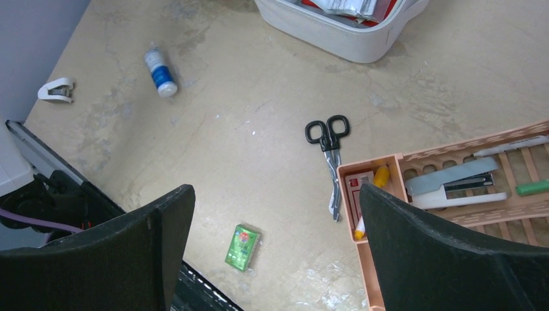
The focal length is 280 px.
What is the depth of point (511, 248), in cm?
6.3
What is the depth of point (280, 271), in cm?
40.1
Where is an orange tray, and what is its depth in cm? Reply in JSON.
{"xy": [525, 216], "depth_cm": 25.5}
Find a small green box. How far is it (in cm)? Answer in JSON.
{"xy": [245, 240], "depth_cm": 40.3}
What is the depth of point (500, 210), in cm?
31.2
